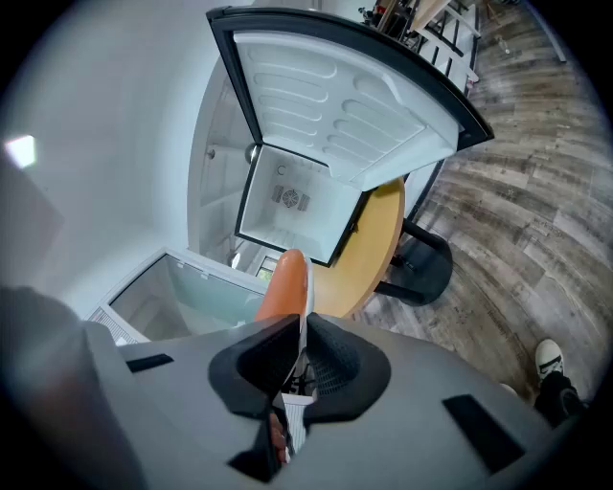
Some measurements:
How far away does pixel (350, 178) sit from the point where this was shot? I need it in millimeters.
425 millimeters
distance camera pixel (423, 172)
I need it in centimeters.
107.5 centimeters
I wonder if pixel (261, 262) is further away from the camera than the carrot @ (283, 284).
yes
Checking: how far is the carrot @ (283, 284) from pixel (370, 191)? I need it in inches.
22.2 inches
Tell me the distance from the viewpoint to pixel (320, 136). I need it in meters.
0.325 meters
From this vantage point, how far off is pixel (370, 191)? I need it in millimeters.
549 millimeters
